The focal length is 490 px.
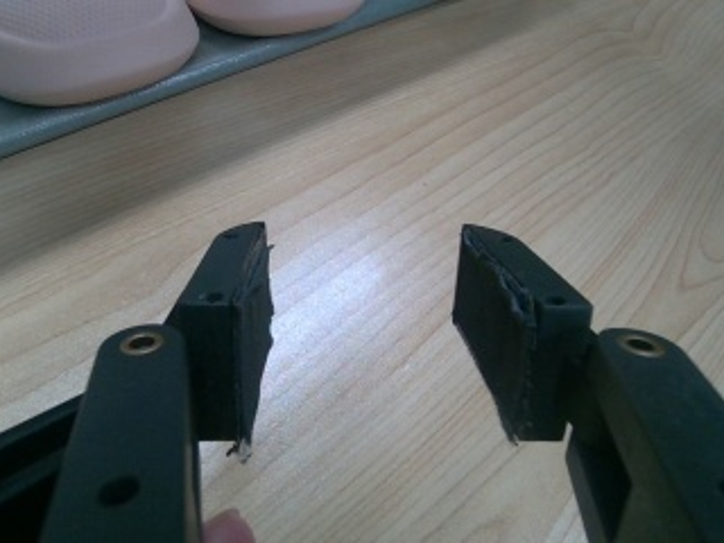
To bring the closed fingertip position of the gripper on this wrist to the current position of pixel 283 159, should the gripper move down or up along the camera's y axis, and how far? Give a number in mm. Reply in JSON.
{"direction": "up", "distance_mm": 42}

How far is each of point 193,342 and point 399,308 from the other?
0.357 feet

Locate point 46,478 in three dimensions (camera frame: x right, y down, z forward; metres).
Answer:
(-0.041, 0.027, 0.061)

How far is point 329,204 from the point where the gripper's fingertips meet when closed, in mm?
91

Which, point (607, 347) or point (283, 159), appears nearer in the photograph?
point (607, 347)

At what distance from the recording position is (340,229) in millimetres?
191

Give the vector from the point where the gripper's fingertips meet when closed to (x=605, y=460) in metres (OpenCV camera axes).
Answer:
(0.036, 0.032, -0.036)

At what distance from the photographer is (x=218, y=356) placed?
7.9 cm

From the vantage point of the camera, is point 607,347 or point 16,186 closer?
point 607,347

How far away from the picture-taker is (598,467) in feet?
0.23

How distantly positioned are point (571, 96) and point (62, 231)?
10.42 inches

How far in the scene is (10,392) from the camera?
0.13 meters

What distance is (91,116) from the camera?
0.595 ft

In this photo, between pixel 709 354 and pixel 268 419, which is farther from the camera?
pixel 709 354

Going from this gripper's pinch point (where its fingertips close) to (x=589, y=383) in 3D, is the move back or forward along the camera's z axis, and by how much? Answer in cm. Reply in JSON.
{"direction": "back", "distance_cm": 3.1}

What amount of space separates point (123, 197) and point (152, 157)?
2.2 centimetres

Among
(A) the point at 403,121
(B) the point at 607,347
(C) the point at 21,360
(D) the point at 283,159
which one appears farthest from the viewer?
(A) the point at 403,121

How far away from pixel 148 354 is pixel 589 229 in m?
0.21

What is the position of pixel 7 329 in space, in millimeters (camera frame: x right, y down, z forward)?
(-106, 17, 139)

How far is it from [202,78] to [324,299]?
0.379ft

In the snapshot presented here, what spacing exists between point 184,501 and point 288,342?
11.2cm

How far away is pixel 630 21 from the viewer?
352 mm

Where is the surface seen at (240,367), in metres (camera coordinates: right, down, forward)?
(-0.020, 0.016, 0.081)

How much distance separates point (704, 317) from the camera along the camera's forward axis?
0.22 m

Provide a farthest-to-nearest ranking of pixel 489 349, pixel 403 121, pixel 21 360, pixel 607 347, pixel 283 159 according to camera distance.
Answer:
1. pixel 403 121
2. pixel 283 159
3. pixel 21 360
4. pixel 489 349
5. pixel 607 347

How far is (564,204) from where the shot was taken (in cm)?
23.3

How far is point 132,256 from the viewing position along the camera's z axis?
16.2cm
